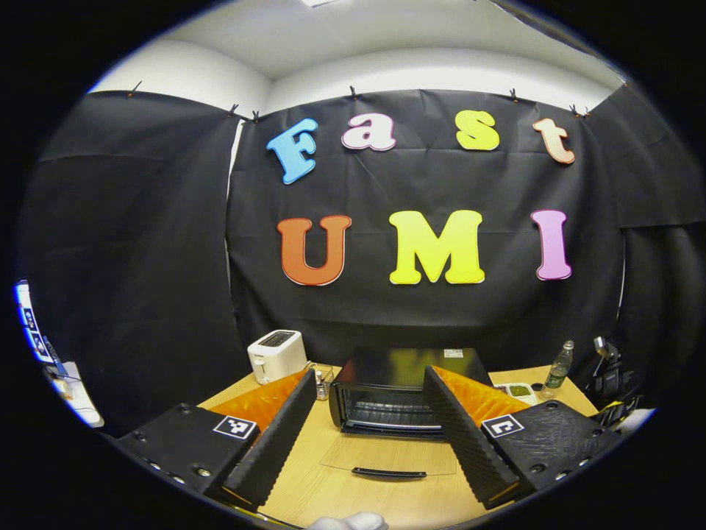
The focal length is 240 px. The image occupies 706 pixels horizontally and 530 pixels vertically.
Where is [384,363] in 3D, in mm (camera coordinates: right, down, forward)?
(67, 245, 471)

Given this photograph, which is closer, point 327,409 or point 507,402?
point 507,402

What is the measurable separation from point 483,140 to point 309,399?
996mm

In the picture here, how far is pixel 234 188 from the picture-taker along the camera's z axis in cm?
94.5

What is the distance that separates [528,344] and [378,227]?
73.4cm

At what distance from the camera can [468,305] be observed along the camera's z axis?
0.696m

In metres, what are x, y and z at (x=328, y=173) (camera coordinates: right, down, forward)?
(-0.100, -0.397, 0.834)

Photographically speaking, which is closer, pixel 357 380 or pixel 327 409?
pixel 357 380

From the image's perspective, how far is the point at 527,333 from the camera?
628 millimetres

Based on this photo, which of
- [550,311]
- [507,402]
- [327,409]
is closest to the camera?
[507,402]

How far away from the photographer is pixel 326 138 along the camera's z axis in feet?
2.735

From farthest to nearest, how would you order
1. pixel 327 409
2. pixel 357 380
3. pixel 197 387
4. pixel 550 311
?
1. pixel 197 387
2. pixel 550 311
3. pixel 327 409
4. pixel 357 380

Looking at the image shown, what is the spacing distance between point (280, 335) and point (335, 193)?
595mm

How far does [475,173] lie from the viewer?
2.281 ft

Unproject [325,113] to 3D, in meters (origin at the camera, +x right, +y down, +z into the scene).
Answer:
(-0.139, -0.761, 0.835)

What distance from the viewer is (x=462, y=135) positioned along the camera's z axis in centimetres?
69.8

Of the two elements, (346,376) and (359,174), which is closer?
(346,376)

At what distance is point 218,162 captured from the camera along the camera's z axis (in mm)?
833

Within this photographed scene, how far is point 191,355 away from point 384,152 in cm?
117.6

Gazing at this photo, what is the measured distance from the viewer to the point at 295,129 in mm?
870

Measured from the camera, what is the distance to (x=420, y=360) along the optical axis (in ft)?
1.543

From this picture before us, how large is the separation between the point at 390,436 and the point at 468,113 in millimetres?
1233

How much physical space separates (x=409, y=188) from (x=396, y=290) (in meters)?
0.403
